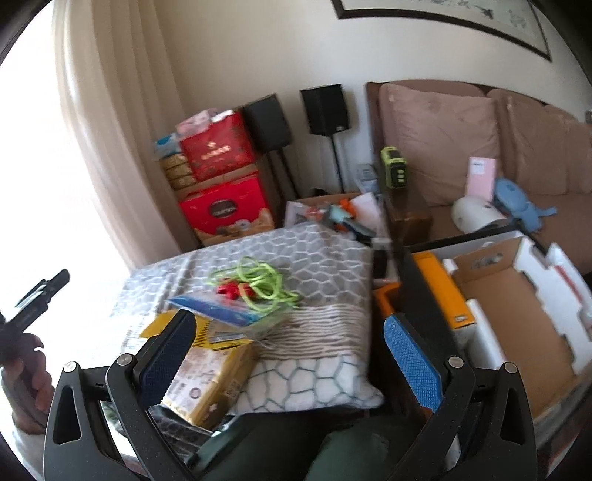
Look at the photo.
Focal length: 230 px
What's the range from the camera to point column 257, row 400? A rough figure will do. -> 218 mm.
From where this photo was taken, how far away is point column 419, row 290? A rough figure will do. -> 240 mm.
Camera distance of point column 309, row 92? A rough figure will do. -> 798 mm.
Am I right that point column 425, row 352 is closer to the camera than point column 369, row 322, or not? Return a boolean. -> True
